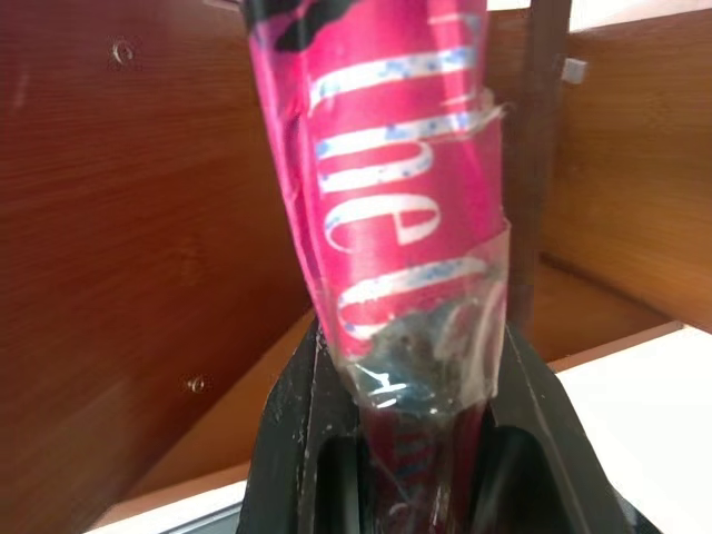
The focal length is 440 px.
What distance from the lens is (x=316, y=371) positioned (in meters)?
0.071

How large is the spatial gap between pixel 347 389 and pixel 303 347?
15 millimetres

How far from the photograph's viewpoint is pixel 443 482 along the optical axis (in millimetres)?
63

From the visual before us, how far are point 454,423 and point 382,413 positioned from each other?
0.010 metres

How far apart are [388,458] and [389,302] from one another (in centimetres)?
2.3

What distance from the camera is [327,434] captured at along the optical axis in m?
0.061

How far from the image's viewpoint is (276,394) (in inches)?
2.73

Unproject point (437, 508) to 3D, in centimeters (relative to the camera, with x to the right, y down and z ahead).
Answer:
(1.2, 3.5, 6.4)

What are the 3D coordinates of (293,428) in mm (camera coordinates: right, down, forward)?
(-9, 23, 63)

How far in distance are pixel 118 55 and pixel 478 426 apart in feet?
0.540

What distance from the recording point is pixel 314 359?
0.240 ft

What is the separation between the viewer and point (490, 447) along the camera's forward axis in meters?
0.063

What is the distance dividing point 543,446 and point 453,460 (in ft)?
0.041

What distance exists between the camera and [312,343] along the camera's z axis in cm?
7.7

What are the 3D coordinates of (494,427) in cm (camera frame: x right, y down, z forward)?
(2.0, 2.3, 6.2)

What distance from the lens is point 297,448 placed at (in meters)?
0.060

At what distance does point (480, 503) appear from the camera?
0.066 meters
